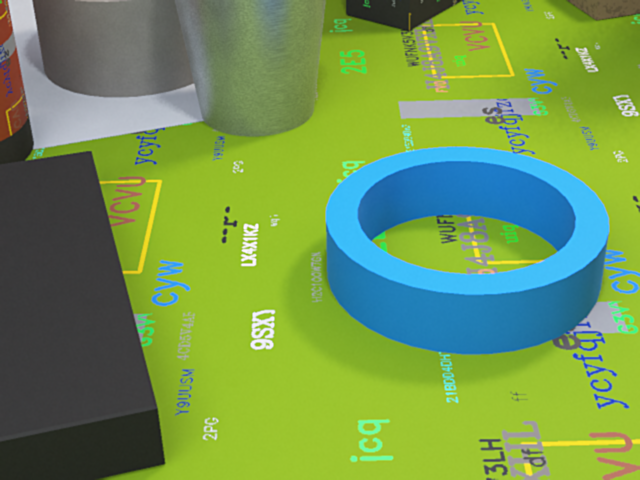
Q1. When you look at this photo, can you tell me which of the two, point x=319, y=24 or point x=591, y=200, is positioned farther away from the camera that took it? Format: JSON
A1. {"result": "point x=319, y=24"}

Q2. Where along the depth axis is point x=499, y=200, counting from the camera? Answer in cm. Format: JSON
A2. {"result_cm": 42.3}

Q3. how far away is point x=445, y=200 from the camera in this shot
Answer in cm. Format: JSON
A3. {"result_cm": 42.8}

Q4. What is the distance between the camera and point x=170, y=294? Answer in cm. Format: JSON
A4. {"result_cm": 39.1}

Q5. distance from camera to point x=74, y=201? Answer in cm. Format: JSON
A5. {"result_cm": 40.2}

